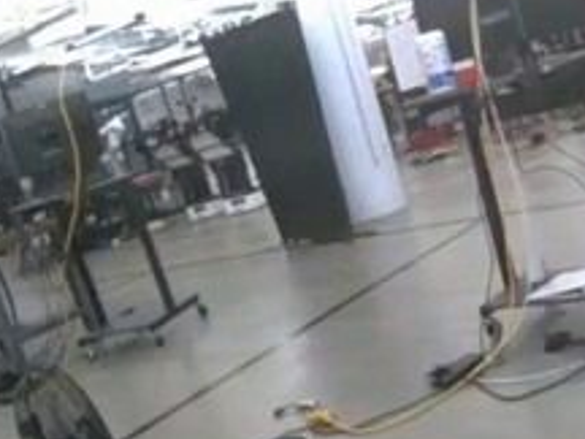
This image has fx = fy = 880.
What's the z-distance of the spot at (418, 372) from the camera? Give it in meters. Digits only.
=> 3.130
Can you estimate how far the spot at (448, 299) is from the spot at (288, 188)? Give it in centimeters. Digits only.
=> 151.7
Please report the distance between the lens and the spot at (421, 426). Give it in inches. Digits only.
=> 106.2
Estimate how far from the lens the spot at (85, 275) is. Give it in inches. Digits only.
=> 192.3
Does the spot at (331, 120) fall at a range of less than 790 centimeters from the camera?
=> yes
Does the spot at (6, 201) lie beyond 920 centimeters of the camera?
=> no
